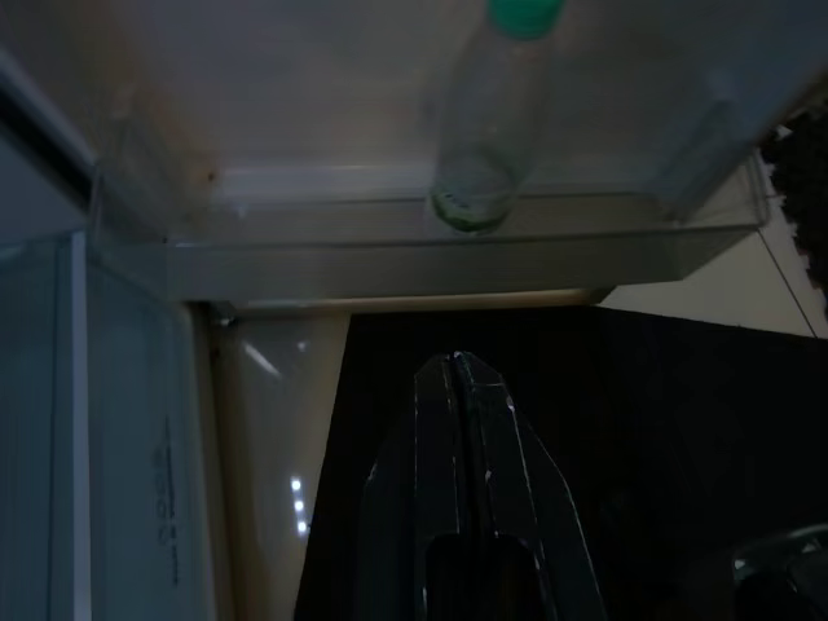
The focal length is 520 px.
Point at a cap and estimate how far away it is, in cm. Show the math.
Pixel: (533, 20)
Edges: (493, 20), (555, 20)
Size in the image = 555 - 493 = 62 px
True size ≈ 2.6 cm
Distance from the camera = focal length × true size / size in the image = 520 × 2.6 / 62 = 21.8 cm
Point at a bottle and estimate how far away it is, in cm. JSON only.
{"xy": [496, 109], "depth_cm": 25.7}
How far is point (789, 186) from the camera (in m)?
0.796
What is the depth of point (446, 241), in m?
0.340
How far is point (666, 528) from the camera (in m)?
0.626
